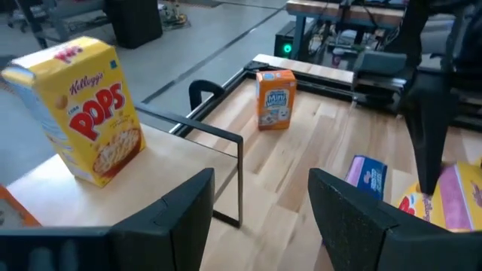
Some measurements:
(1) To get the orange box near (16, 217) to the yellow cereal box near (65, 79), which way does it have to go in the frame: down or up?
Solution: Up.
(2) Tell me which way the yellow cereal box near (65, 79) should move sideways to be centred in the frame.
Solution: Right.
(3) which direction does the orange box near (16, 217) have to move sideways to be centered in the pic?
Solution: Right.
